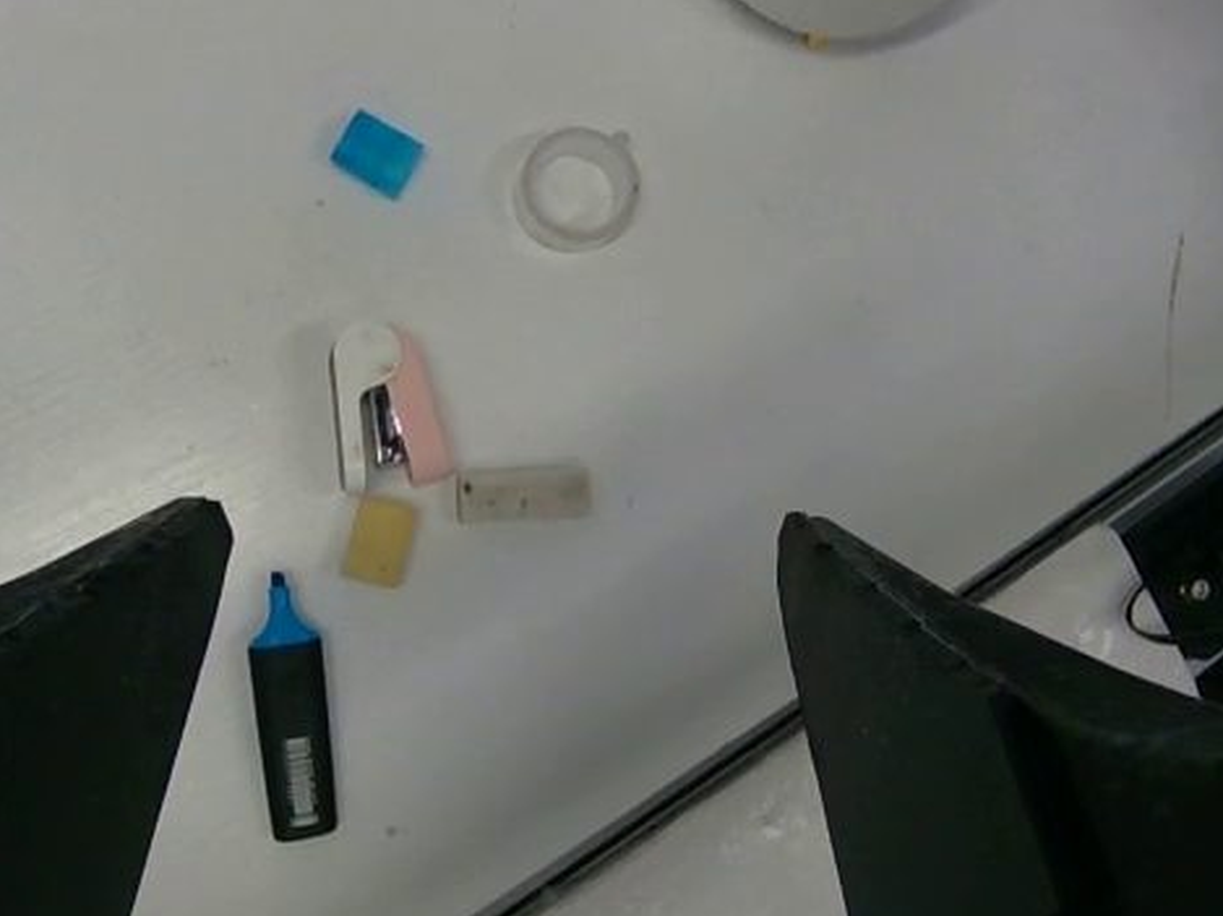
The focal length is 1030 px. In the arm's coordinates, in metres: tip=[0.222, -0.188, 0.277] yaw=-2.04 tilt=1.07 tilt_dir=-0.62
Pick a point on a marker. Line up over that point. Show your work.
Marker: at (285, 653)
Where the gripper would land: (357, 565)
Gap right in the picture ≈ -0.026 m
Gap up in the picture ≈ -0.033 m
Picture right, in the arm's axes = (cos(yaw), sin(yaw)) = (cos(-2.04), sin(-2.04)) = (-0.452, -0.892)
Picture up, in the arm's axes = (-sin(yaw), cos(yaw)) = (0.892, -0.452)
Move = gap right * picture right + gap up * picture up = -0.026 * (-0.452, -0.892) + (-0.033) * (0.892, -0.452) = (-0.018, 0.038) m
New position = tip + move = (0.222, -0.188) + (-0.018, 0.038) = (0.204, -0.150) m
Distance to move = sqrt((-0.018)^2 + 0.038^2) = 0.042 m
Already lined up (within 0.02 m)? 0.042 >= 0.02, so no
